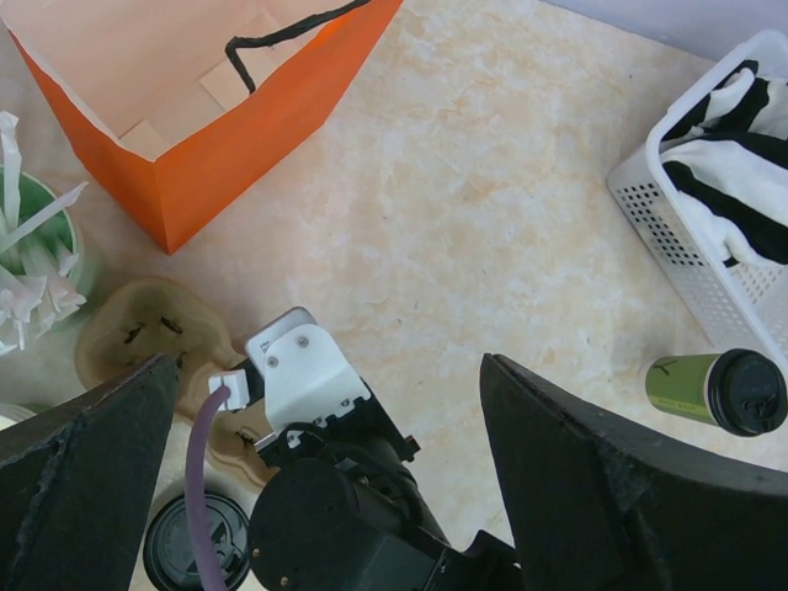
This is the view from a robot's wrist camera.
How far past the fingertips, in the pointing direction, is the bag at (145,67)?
0.325 meters
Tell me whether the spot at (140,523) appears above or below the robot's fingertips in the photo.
Below
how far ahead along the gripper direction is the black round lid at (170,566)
0.035 meters
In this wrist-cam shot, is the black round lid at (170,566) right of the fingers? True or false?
False
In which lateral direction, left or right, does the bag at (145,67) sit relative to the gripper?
Left
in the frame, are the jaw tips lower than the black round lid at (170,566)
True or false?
False
